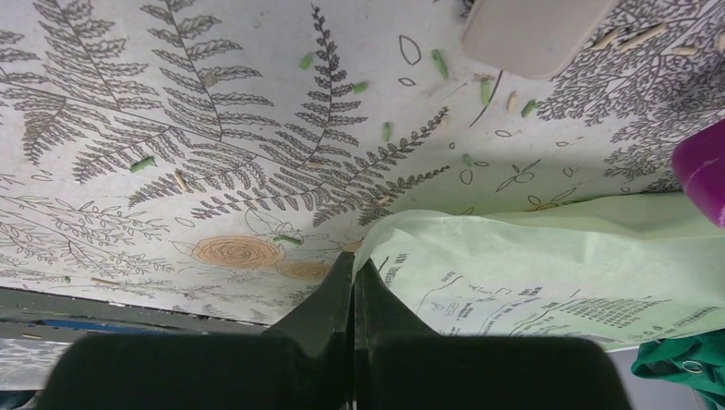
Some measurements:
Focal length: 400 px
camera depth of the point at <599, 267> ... 16.9 cm
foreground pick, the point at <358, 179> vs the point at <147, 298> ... the point at <358, 179>
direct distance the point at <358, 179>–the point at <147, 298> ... 17.6 cm
